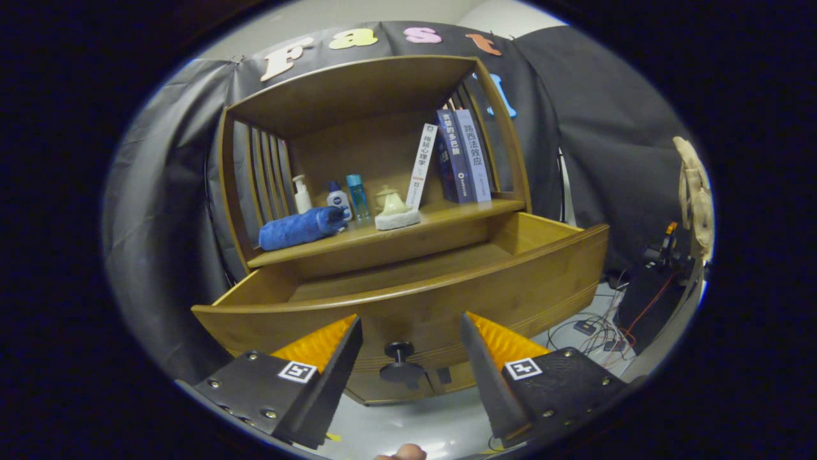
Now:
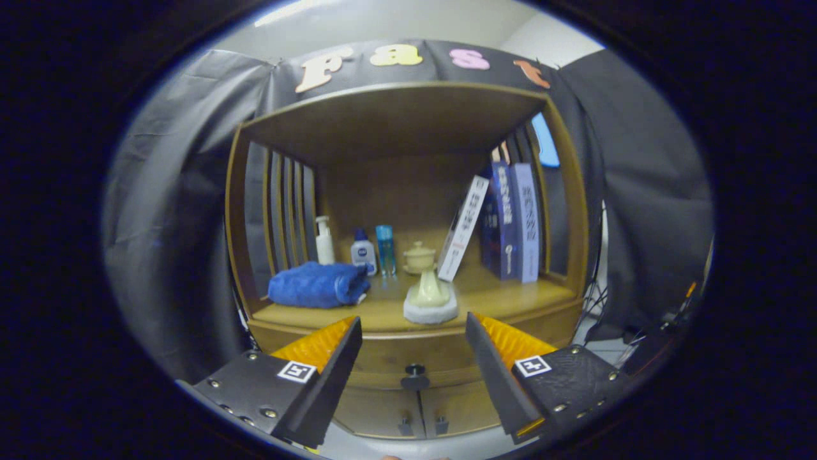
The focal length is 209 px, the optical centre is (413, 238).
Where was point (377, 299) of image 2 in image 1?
[353, 229]
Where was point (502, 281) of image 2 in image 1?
[460, 203]
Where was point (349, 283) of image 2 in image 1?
[329, 214]
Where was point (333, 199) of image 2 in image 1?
[305, 162]
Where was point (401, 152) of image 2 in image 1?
[360, 115]
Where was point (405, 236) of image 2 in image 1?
[373, 183]
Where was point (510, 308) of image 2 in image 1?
[470, 215]
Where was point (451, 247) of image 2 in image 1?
[412, 180]
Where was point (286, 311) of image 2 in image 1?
[277, 252]
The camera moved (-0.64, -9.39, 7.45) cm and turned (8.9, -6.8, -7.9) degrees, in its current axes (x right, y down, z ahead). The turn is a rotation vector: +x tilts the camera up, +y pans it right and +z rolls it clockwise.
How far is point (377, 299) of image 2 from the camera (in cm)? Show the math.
Same point in image 1: (353, 229)
Lens distortion: too large to triangulate
Depth by eye ~ 35.9 cm
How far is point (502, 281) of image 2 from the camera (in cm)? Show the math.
Same point in image 1: (460, 203)
Lens distortion: too large to triangulate
Depth by eye ~ 37.6 cm
